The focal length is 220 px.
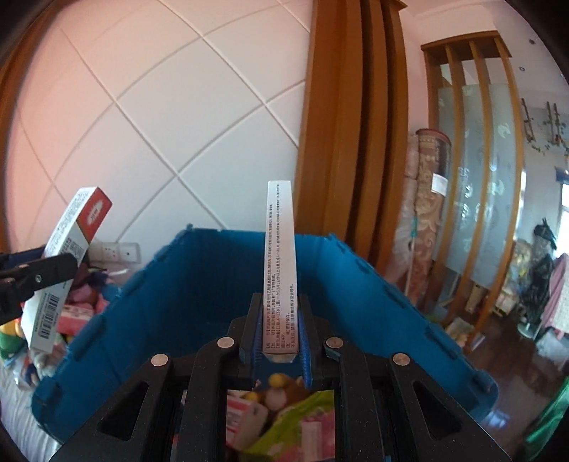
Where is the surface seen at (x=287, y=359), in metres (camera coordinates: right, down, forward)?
(0.004, 0.056, 0.095)

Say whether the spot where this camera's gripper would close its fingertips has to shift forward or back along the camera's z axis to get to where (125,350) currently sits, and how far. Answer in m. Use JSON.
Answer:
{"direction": "forward", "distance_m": 0.057}

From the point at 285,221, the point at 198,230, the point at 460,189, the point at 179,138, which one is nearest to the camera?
the point at 285,221

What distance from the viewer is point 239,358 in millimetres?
72

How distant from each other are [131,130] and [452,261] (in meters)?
1.64

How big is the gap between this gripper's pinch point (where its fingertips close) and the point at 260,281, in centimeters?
46.4

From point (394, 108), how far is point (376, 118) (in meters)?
0.14

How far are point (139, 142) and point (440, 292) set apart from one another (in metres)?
1.68

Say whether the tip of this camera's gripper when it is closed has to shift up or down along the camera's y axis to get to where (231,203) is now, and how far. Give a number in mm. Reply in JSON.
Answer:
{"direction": "up", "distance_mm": 177}

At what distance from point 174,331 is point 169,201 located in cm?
49.1

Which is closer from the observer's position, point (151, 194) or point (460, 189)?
point (151, 194)

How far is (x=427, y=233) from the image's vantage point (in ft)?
2.92

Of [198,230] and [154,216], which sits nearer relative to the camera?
[198,230]

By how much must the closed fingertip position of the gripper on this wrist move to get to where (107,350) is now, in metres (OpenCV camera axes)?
(-0.179, 0.075, 0.026)

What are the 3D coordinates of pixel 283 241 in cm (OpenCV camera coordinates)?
(0.2, -0.1, 12.7)

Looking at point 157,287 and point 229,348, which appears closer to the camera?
point 229,348

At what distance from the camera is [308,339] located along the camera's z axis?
8.0cm

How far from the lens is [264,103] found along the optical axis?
680 mm

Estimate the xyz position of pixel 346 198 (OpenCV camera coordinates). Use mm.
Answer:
(237, -155, 741)

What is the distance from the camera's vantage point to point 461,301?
0.90 metres

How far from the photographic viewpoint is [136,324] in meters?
0.22

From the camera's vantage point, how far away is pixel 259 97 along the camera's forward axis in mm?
668

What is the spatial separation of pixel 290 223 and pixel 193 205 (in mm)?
672

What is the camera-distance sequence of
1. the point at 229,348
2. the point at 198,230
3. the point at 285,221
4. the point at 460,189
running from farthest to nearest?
the point at 460,189 → the point at 198,230 → the point at 285,221 → the point at 229,348

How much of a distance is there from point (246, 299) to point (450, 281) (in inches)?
45.60

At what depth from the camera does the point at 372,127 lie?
2.244ft

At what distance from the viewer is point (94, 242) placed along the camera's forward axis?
0.61 m
